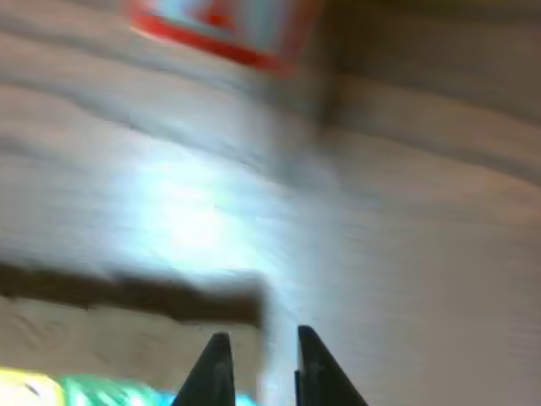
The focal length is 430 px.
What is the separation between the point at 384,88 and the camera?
11.1 centimetres

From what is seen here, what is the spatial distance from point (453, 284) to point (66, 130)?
0.13 m

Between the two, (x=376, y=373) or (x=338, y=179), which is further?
(x=376, y=373)

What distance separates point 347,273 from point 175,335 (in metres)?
0.06

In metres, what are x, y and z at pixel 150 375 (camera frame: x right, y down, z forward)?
(-0.037, 0.053, 0.129)

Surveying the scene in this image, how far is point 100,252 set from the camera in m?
0.14

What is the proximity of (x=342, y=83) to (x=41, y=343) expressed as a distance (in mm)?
120

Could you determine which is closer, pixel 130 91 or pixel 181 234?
pixel 130 91

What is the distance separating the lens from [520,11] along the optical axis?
0.10 metres

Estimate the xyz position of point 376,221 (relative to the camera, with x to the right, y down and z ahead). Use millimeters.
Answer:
(32, 6, 130)

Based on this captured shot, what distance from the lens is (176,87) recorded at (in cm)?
11.2

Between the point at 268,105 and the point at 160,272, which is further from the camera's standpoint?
the point at 160,272

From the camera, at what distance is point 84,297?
0.15m

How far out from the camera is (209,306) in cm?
14.8

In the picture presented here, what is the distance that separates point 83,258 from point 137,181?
36mm

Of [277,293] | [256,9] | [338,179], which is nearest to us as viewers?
[256,9]

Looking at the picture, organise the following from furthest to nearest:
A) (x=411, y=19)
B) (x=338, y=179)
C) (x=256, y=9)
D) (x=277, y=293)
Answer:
(x=277, y=293), (x=338, y=179), (x=411, y=19), (x=256, y=9)

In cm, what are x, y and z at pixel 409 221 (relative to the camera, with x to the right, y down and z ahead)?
(4.1, 0.6, 13.0)

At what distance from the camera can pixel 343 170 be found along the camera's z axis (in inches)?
4.82

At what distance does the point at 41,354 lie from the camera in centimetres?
12.8

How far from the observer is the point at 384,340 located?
15.3cm

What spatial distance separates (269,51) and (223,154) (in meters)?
0.05

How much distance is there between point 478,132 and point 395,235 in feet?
0.12
